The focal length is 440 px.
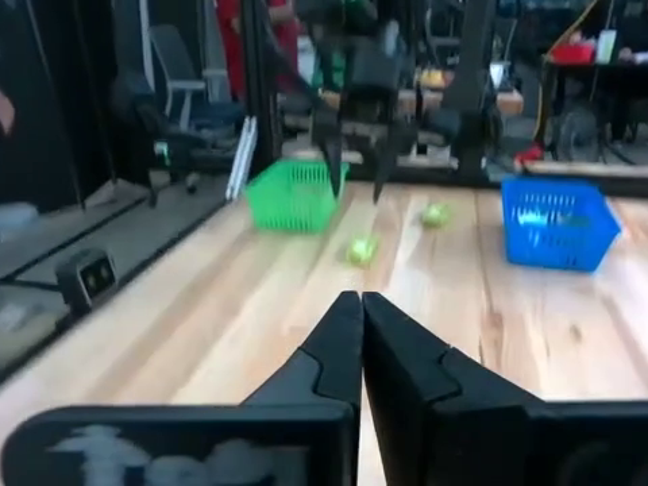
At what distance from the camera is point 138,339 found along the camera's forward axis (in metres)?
0.392

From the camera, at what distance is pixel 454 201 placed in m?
0.675

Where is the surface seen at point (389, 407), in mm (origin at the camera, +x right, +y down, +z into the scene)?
(12, 29, 78)

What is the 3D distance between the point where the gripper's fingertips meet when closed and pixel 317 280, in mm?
371

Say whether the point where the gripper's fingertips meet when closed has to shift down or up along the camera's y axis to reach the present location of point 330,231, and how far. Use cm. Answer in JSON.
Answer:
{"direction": "up", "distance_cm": 3.4}

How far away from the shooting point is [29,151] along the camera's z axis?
7.947 feet

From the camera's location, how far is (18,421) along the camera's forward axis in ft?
1.027

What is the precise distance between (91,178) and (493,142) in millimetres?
2818

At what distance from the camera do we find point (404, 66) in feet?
1.363

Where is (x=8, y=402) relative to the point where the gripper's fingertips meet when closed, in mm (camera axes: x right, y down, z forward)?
(-248, 102, 219)

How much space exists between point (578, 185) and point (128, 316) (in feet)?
1.824

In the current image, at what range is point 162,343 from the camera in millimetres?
387

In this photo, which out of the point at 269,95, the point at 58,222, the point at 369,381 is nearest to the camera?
the point at 369,381

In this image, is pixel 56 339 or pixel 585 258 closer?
pixel 56 339

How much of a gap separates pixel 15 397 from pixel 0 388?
21mm

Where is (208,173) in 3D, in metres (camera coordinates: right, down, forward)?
(-0.218, -0.132, 0.833)

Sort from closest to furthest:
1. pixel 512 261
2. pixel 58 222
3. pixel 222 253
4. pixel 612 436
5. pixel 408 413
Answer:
pixel 612 436, pixel 408 413, pixel 512 261, pixel 222 253, pixel 58 222

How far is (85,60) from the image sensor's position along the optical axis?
2670 mm

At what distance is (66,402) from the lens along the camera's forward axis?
12.89 inches

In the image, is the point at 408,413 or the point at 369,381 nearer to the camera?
the point at 408,413

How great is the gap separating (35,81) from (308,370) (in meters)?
2.905

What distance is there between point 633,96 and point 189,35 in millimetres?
3351

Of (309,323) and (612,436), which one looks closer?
(612,436)

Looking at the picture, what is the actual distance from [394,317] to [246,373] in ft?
0.950

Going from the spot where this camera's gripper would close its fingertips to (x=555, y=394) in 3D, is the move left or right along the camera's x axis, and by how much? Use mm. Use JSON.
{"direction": "right", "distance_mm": 161}

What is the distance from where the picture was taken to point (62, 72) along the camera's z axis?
250.4 centimetres

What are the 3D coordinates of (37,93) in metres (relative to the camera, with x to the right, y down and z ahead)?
(-1.560, -0.812, 2.378)
